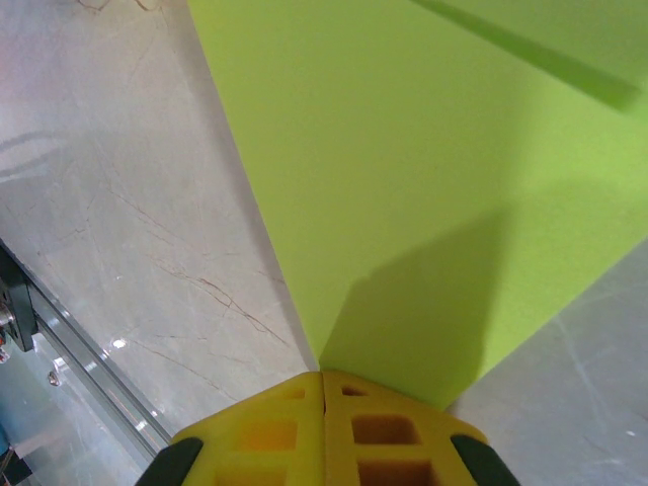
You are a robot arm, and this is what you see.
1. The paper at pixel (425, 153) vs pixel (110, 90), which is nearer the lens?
paper at pixel (425, 153)
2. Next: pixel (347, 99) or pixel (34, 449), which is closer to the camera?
pixel (347, 99)
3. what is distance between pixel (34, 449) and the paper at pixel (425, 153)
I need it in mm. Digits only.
611
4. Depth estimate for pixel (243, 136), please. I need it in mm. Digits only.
79
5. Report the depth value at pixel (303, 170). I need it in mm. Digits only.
73
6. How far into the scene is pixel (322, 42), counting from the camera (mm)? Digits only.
61
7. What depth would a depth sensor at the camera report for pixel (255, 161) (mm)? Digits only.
79
